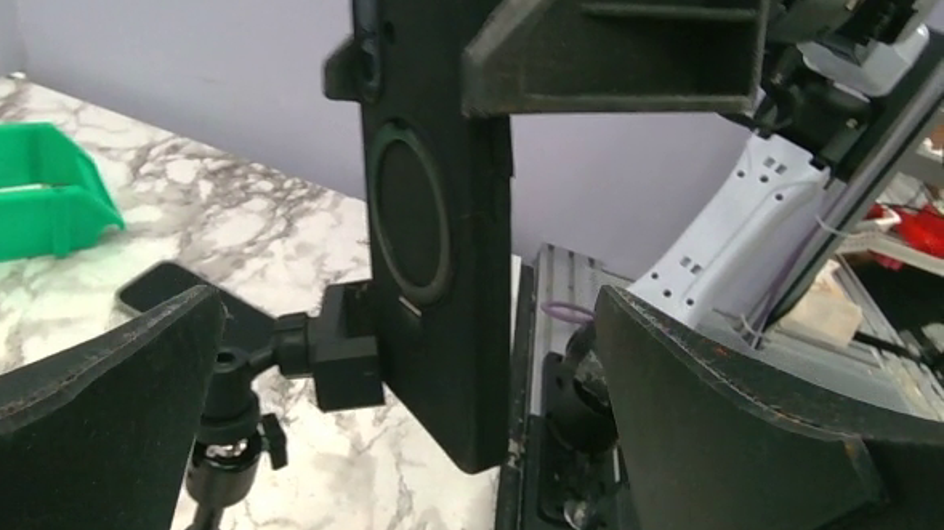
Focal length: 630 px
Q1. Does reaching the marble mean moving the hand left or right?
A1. Left

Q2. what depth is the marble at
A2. 0.475 m

